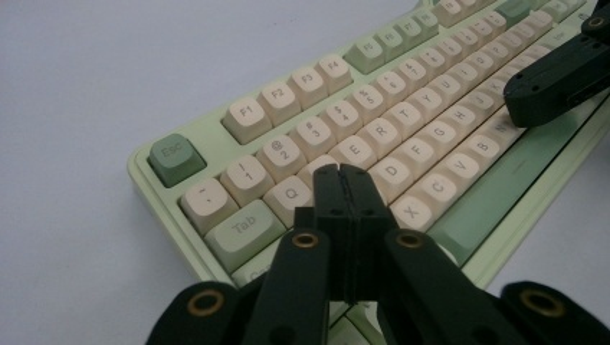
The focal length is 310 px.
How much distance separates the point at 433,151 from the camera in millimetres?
149

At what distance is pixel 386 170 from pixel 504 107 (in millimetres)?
91

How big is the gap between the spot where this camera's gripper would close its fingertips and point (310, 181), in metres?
0.02

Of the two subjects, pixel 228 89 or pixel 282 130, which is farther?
pixel 228 89

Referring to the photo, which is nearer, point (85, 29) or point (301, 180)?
point (301, 180)

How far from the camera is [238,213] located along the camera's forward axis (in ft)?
0.41

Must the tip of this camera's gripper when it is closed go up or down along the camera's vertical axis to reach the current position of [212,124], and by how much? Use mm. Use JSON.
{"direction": "up", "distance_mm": 31}

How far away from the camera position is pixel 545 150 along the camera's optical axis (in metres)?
0.16

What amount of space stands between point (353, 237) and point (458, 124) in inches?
4.60

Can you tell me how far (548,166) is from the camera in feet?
0.52

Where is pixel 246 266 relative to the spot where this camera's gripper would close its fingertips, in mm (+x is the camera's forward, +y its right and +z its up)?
(1, -31, -27)

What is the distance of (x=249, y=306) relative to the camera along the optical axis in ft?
0.20

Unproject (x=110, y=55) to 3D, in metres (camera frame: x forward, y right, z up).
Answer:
(0.230, -0.145, 0.087)

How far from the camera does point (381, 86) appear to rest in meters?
0.17

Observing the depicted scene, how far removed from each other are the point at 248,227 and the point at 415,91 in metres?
0.12

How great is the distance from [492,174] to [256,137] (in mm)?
113

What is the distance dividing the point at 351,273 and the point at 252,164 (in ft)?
0.24

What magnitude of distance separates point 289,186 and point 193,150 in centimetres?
4.4

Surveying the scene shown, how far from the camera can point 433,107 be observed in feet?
0.55

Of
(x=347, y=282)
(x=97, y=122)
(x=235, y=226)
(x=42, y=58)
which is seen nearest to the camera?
(x=347, y=282)

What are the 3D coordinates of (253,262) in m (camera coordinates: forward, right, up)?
(0.115, -0.019, -0.033)

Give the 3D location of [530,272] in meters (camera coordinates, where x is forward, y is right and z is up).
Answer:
(0.147, 0.107, -0.047)

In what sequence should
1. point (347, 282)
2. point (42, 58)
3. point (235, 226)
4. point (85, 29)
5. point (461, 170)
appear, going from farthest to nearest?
point (85, 29)
point (42, 58)
point (461, 170)
point (235, 226)
point (347, 282)

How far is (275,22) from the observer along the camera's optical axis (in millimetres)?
265

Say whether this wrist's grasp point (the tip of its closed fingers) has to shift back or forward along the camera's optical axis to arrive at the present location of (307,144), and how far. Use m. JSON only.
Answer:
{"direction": "forward", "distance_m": 0.030}

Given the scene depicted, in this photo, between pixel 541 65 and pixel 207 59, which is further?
pixel 207 59

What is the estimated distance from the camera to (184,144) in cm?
13.4
